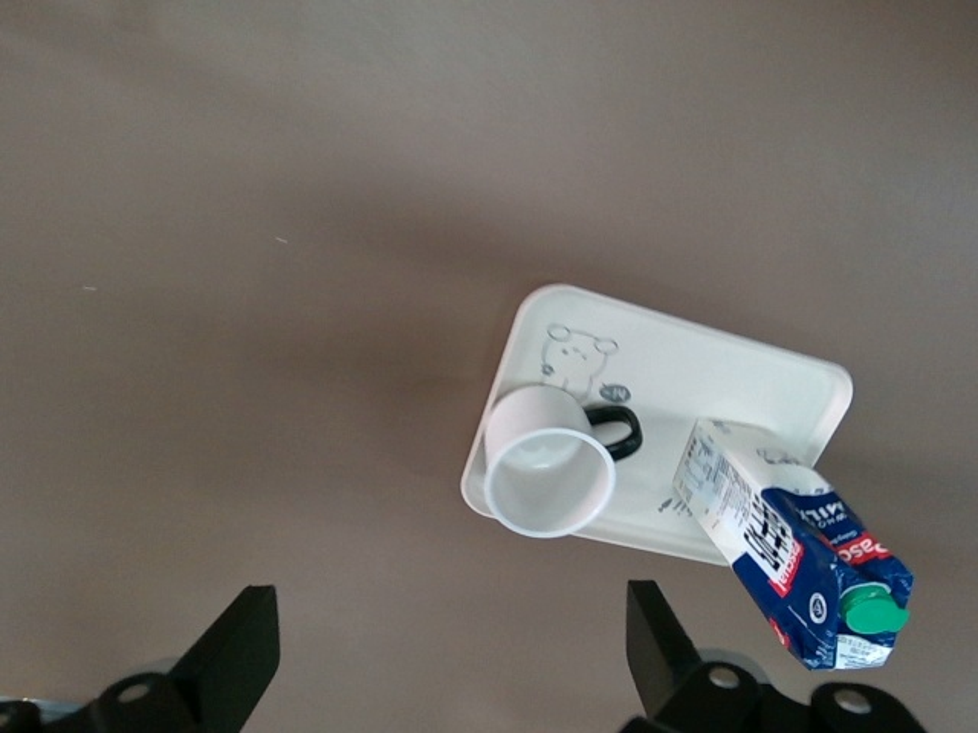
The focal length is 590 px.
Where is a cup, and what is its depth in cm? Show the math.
Position in the image: (552, 474)
Edge pixels: (534, 536), (573, 398)
Apparent span = sqrt((573 - 534)^2 + (536 - 398)^2) = 143 px
True span ≈ 11.4 cm
Distance = focal length * true span / apparent span = 590 * 11.4 / 143 = 47.0 cm
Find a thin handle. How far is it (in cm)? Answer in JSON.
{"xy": [613, 413], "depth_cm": 49.6}
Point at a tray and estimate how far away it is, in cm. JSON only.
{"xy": [608, 350], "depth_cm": 48.2}
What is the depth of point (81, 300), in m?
0.43
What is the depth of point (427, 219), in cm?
43.2
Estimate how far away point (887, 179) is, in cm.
44.4
